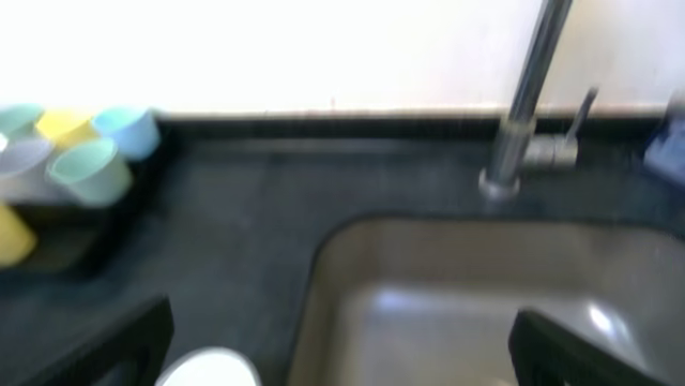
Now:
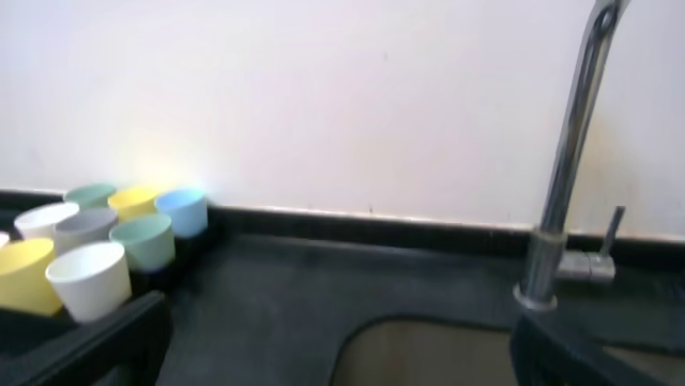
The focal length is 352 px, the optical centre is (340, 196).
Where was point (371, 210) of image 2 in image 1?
[334, 102]
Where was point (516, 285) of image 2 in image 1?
[482, 172]
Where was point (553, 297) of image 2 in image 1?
[517, 180]
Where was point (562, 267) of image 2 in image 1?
[528, 154]
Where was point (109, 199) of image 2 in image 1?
[38, 125]
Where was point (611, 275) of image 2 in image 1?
[574, 157]
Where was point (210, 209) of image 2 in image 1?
[159, 122]
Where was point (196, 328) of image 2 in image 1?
[173, 252]
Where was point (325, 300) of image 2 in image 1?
[296, 208]
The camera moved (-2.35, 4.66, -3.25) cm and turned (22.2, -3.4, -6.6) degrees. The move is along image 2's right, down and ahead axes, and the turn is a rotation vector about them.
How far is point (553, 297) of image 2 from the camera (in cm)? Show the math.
In image 1: (517, 180)
Lens distortion: small
Corrected for the turn = (517, 180) rotated by (-22.2, 3.4, 6.6) degrees = (551, 348)
Parallax in y = 348 - 297 = 51 px
Pixels from centre = 348 - 196 = 152 px
Depth = (focal length × move down - pixels from centre × move ahead) / parallax = (352 × 4.66 - 152 × (-3.25)) / 51 = (1640.32 - (-494)) / 51 = 2134.32 / 51 = 41.8 cm
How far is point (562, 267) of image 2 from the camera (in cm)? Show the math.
In image 1: (528, 154)
Lens distortion: small
Corrected for the turn = (528, 154) rotated by (-22.2, 3.4, 6.6) degrees = (560, 319)
Parallax in y = 319 - 267 = 52 px
Pixels from centre = 319 - 196 = 123 px
Depth = (focal length × move down - pixels from centre × move ahead) / parallax = (352 × 4.66 - 123 × (-3.25)) / 52 = (1640.32 - (-399.75)) / 52 = 2040.07 / 52 = 39.2 cm
